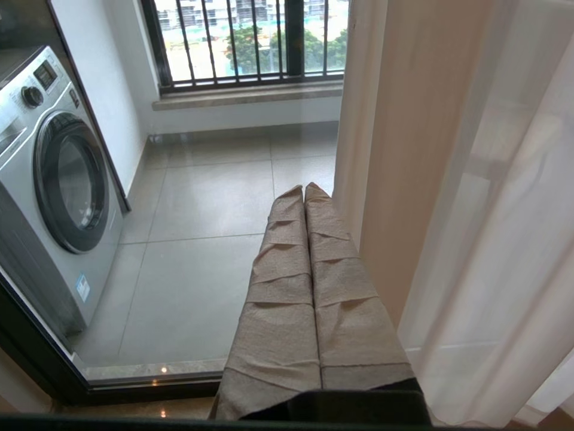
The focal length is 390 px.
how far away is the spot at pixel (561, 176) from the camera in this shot 47.1 centimetres.
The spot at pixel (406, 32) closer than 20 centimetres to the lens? no
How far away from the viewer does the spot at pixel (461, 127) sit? Maybe 38.9 centimetres.
